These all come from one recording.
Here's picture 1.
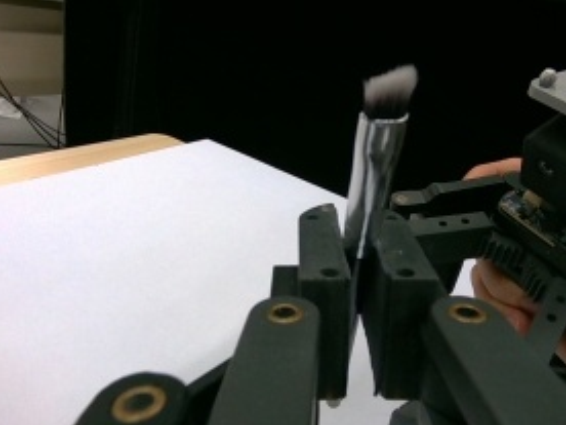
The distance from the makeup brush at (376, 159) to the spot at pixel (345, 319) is 0.030m.
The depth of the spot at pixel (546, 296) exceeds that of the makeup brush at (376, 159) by 0.075m.
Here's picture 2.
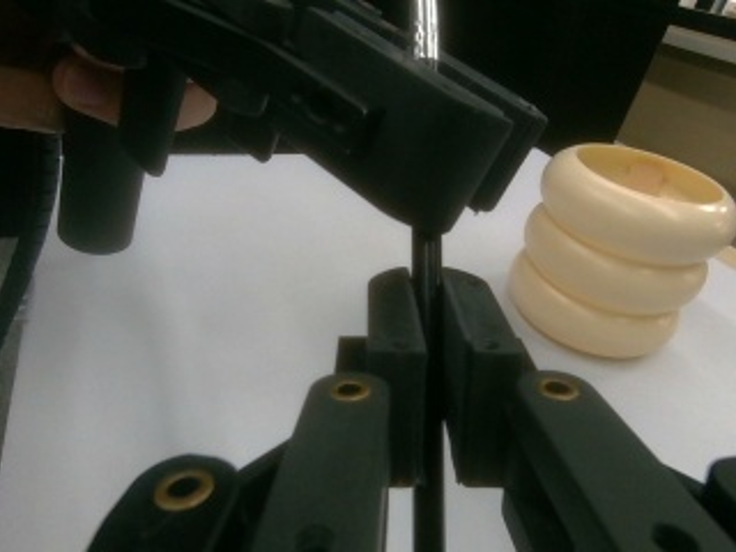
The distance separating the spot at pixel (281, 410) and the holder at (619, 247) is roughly 0.182m.
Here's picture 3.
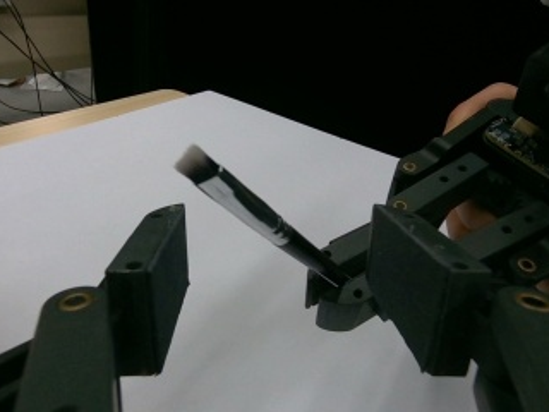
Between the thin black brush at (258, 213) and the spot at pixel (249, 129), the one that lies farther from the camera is the spot at pixel (249, 129).
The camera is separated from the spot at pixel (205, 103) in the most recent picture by 0.584m.
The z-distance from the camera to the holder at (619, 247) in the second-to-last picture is 0.246m.
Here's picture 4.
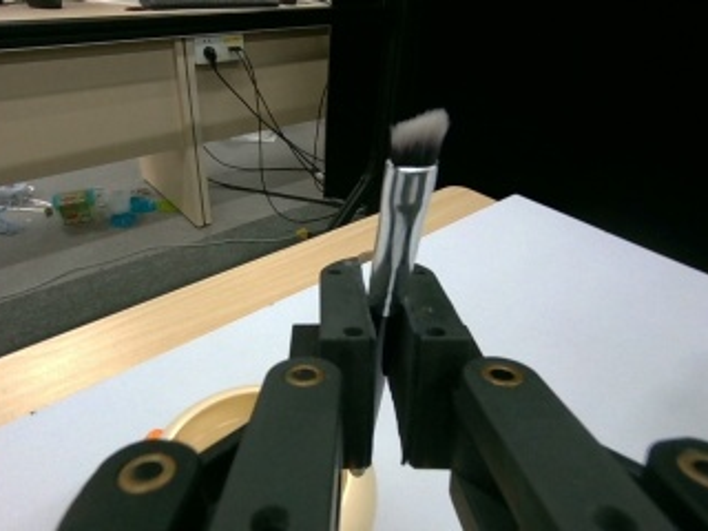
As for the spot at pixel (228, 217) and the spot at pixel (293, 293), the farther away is the spot at pixel (228, 217).
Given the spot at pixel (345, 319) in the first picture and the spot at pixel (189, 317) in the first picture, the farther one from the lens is the spot at pixel (189, 317) in the first picture.
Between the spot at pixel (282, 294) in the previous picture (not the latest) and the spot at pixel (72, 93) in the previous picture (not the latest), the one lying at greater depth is the spot at pixel (72, 93) in the previous picture (not the latest).
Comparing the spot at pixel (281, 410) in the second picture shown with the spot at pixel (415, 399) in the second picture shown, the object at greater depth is the spot at pixel (281, 410) in the second picture shown.
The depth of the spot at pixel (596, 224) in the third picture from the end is 0.247m.
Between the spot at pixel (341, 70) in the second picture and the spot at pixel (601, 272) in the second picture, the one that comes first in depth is the spot at pixel (341, 70) in the second picture.
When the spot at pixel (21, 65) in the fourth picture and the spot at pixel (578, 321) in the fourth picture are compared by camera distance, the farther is the spot at pixel (21, 65) in the fourth picture.
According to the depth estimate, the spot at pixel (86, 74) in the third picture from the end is 0.146m from the camera.
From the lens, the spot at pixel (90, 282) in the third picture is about 0.250m away.
